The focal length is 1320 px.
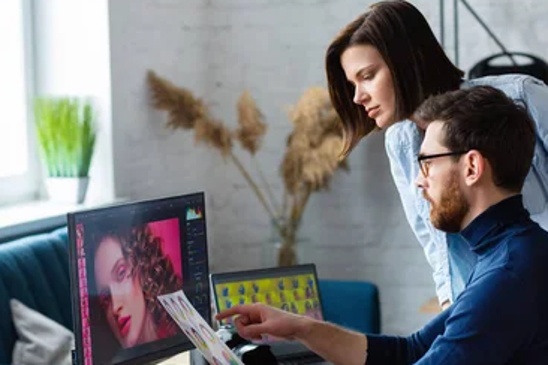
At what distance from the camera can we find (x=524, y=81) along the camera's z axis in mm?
2736

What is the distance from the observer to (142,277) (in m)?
2.69

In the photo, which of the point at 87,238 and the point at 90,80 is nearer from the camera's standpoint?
the point at 87,238

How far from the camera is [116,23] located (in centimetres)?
499

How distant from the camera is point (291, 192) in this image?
17.8 feet

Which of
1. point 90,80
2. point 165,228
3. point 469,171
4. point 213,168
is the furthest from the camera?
point 213,168

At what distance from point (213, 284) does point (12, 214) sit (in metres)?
1.65

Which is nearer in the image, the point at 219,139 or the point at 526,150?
the point at 526,150

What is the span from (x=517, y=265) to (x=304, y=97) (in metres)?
3.17

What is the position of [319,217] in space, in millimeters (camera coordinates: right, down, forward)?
(200, 154, 5805)

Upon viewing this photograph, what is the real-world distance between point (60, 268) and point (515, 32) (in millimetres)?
2304

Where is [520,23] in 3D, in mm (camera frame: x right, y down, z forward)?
(1030, -667, 5535)

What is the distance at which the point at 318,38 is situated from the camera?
226 inches

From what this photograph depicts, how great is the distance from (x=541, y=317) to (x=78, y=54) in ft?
10.2

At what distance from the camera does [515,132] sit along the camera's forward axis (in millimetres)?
2291

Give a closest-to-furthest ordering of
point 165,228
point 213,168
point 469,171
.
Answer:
point 469,171
point 165,228
point 213,168

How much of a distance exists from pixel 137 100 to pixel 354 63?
8.03 ft

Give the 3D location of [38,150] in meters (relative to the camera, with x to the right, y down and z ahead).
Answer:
(-0.88, -0.12, 4.95)

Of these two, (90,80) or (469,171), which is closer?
(469,171)

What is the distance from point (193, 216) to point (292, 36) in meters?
3.01

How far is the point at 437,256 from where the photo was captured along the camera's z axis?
2821mm

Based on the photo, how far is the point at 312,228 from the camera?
5.81 metres

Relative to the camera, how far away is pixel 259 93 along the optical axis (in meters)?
5.83
